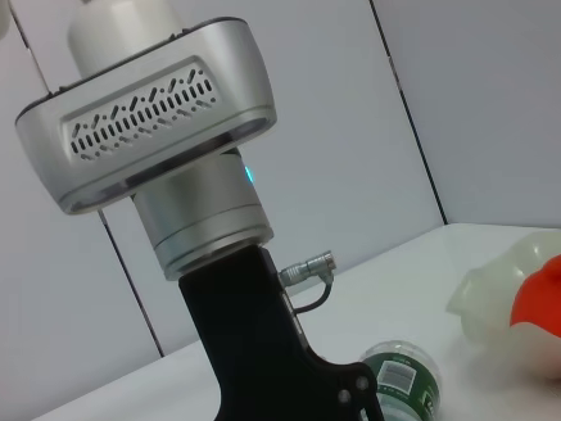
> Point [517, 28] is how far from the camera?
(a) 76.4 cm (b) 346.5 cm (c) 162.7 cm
(a)
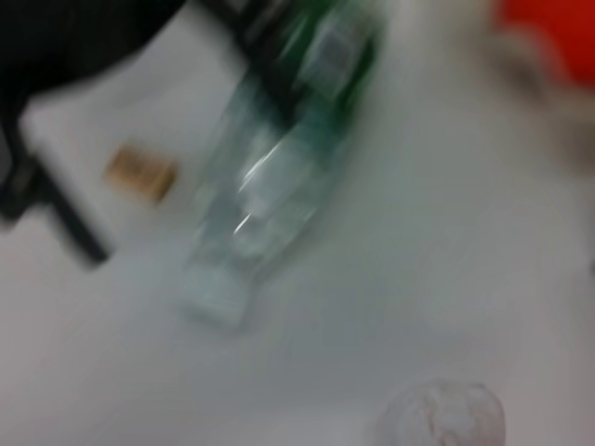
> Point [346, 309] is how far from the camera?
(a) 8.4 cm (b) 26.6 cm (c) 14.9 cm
(b)
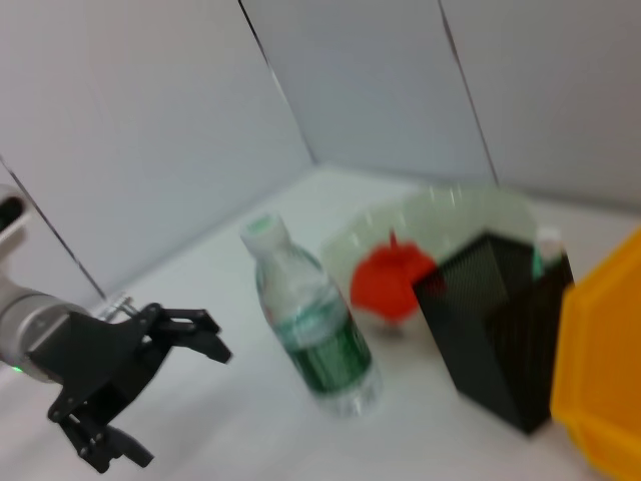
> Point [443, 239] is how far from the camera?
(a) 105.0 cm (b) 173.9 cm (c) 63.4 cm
(c)
